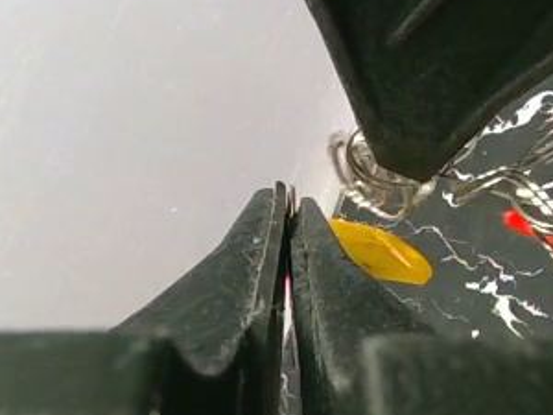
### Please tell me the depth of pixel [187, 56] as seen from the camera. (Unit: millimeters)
601 millimeters or so.

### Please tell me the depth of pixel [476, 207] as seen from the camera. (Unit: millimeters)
501 millimeters or so.

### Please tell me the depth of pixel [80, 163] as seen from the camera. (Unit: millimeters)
574 millimeters or so.

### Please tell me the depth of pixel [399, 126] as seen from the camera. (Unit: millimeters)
131 millimeters or so.

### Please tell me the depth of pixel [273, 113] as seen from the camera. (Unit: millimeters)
640 millimeters or so.

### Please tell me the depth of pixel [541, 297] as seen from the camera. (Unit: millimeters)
430 millimeters or so.

